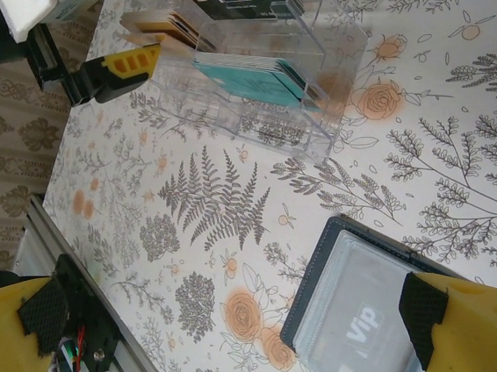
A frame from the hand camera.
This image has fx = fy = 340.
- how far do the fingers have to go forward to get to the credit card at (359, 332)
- 78 millimeters
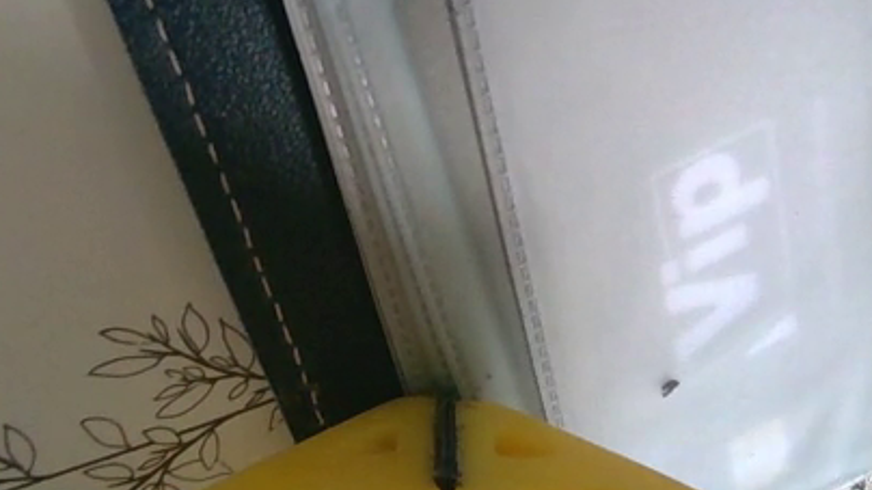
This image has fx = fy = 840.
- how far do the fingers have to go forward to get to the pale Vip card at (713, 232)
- 9 millimeters
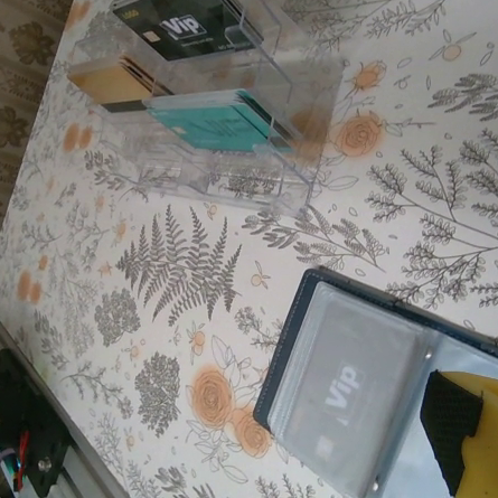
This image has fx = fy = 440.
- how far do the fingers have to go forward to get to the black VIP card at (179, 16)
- 210 millimeters
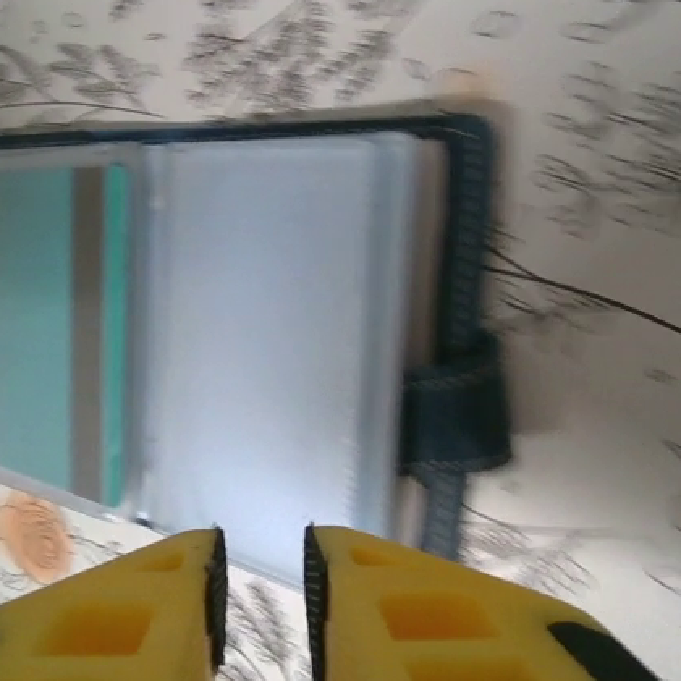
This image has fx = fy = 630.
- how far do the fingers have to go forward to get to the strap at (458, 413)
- 29 millimeters
